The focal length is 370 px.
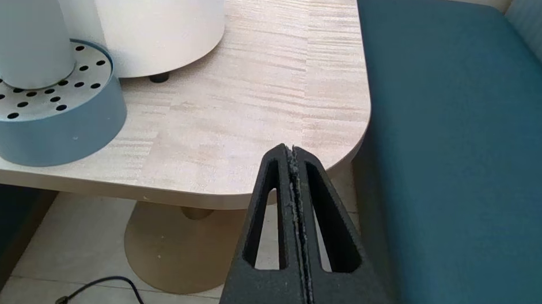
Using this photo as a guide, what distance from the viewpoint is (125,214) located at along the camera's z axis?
1.112 meters

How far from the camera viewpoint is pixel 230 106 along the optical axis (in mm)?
373

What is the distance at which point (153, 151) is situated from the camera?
322 mm

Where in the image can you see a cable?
(133, 287)

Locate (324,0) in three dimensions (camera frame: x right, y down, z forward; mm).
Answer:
(76, -219, 553)

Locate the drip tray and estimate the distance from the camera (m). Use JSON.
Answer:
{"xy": [43, 112], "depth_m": 0.276}

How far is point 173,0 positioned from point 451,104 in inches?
30.17

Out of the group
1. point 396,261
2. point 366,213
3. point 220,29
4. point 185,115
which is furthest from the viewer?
point 366,213

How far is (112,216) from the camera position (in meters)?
1.105

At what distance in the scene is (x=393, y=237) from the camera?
0.684 meters

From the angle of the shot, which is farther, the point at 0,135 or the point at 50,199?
the point at 50,199

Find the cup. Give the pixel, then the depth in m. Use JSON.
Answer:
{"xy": [3, 21], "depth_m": 0.254}

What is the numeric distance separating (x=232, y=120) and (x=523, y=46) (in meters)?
1.103

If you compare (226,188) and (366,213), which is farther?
(366,213)

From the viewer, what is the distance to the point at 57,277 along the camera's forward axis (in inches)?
37.68

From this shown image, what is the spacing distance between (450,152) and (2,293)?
1.144 meters

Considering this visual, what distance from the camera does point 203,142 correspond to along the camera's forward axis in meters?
0.335

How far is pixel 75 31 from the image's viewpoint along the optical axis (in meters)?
0.342

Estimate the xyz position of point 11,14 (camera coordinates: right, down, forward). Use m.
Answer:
(-0.179, -0.095, 0.252)

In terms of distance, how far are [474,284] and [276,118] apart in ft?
1.497
